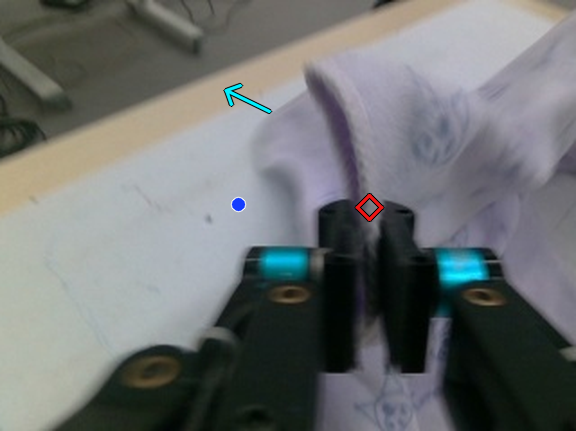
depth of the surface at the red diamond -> 4 inches
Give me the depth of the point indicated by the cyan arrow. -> 15 inches
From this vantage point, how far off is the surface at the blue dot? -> 11 inches
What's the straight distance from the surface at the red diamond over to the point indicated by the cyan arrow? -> 12 inches
